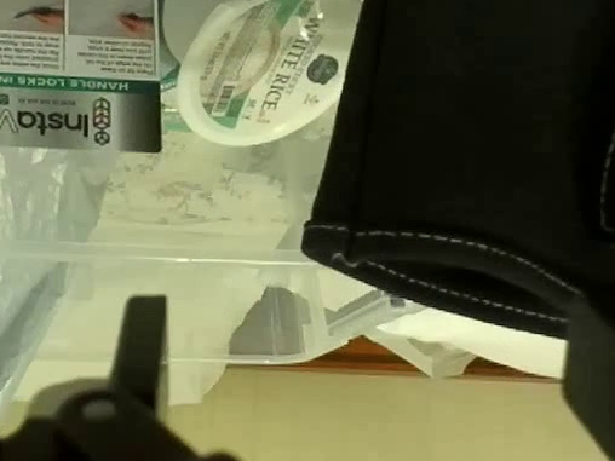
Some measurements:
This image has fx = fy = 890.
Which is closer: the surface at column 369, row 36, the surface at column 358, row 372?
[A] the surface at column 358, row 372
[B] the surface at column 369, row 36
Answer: B
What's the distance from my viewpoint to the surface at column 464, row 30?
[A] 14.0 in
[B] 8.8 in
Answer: A
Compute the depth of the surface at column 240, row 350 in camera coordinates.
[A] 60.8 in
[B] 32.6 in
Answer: B
